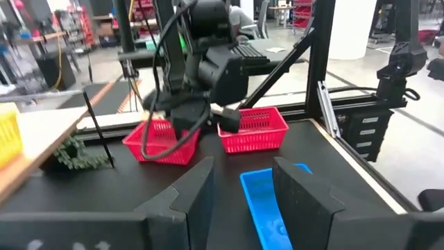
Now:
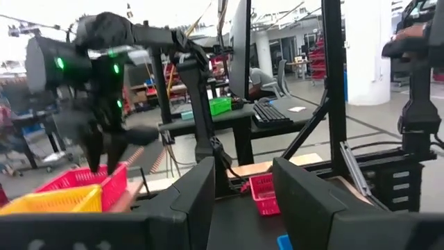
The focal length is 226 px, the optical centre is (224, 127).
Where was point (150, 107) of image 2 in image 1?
[117, 43]
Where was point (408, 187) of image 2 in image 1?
[374, 132]
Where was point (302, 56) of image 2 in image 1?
[287, 1]
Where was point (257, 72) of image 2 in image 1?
[237, 11]
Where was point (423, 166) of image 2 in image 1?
[392, 113]
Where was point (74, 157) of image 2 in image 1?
[28, 92]
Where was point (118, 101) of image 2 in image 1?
moved
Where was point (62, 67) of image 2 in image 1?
moved
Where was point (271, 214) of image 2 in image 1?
[237, 152]
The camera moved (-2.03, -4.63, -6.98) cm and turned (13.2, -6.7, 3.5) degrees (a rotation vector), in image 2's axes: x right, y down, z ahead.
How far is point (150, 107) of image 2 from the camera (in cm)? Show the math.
Same point in image 1: (117, 43)
Lens distortion: small
Without the rotation = (117, 43) rotated by (-13.2, 6.7, -3.5) degrees = (149, 106)
Shift in x = 149 − 150 = -1 px, too small to triangulate
Estimated depth ≈ 492.9 cm
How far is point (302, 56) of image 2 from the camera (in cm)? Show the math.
Same point in image 1: (287, 1)
Lens distortion: small
Without the rotation = (287, 1) rotated by (-13.2, 6.7, -3.5) degrees = (303, 55)
Shift in x = 303 − 302 = 1 px, too small to triangulate
Estimated depth ≈ 488.5 cm
